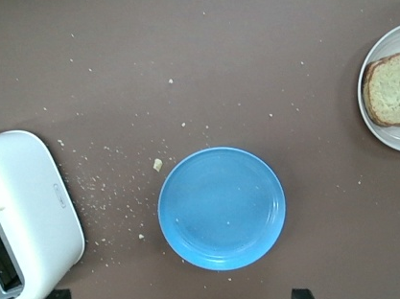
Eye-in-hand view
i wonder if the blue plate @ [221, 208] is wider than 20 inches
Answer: No.
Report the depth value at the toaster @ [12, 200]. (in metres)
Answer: 0.436 metres.
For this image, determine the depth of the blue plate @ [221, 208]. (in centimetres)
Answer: 59.2 centimetres.
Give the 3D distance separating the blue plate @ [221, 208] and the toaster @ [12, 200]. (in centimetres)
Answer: 29.9 centimetres.
